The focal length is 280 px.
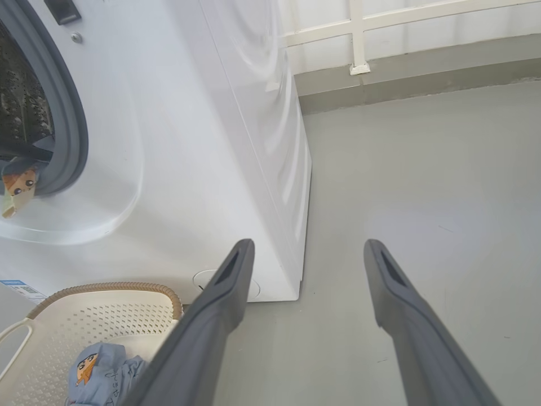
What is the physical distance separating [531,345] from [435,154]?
42.8cm

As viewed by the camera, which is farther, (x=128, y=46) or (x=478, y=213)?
(x=478, y=213)

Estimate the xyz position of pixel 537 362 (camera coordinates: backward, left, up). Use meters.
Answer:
(-0.295, -0.327, -0.197)

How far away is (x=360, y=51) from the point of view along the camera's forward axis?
86.2cm

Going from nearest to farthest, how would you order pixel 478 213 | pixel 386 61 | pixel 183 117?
pixel 183 117 → pixel 478 213 → pixel 386 61

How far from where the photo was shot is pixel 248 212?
0.309 m

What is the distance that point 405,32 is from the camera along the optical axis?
870 millimetres

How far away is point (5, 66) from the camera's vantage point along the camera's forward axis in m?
0.540

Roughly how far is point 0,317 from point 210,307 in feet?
2.894

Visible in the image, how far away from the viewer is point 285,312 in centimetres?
45.9

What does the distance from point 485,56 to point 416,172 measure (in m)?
0.535

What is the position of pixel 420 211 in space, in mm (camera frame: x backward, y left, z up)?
(-513, -292, -17)

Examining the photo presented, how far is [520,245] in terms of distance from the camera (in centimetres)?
40.1

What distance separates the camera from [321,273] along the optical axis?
48.7 centimetres

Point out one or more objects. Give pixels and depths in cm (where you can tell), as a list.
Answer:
- smooth grey-blue rubber gasket (72, 113): 27.5 cm
- round cap (202, 279)

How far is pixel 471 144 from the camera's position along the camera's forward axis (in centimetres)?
59.8

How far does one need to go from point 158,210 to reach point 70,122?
4.66 inches

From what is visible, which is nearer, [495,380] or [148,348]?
[495,380]
